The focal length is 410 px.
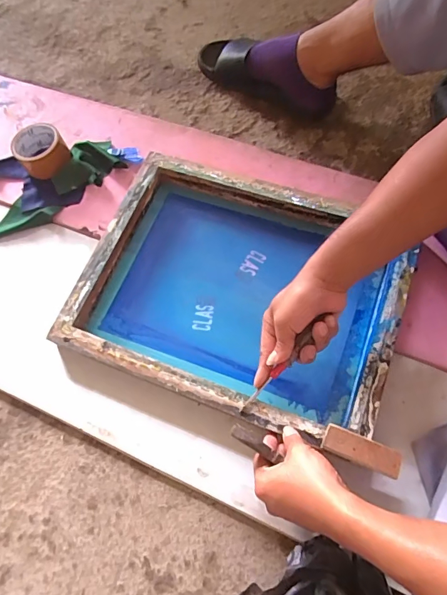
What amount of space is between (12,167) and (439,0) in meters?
0.694

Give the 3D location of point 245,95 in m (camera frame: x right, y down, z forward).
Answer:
(0.040, -0.378, 0.771)

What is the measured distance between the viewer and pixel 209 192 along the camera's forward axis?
26.92 inches

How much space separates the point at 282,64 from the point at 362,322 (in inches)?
18.71

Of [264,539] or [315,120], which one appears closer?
[264,539]

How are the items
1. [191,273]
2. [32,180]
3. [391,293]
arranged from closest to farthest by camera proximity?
[391,293] → [191,273] → [32,180]

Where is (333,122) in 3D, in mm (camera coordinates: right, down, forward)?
(202, -321, 754)

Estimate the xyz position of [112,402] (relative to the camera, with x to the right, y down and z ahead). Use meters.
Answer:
(-0.154, 0.146, 0.572)

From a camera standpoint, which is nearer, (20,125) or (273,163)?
(273,163)

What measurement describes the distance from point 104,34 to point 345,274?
792mm

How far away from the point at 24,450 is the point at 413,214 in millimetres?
584

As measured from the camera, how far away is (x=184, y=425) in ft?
1.843

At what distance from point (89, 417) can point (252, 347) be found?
0.814 feet

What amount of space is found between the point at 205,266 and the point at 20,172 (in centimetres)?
38.1

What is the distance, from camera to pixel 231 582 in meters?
0.498

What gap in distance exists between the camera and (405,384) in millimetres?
553

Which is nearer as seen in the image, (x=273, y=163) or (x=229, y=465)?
(x=229, y=465)

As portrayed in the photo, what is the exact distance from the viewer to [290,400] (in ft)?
1.842

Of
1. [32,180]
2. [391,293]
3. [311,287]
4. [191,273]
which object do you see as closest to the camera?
[311,287]

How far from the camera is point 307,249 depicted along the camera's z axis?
2.090ft

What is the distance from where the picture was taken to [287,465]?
447mm

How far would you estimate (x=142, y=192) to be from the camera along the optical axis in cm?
66.6

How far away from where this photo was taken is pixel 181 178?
685mm
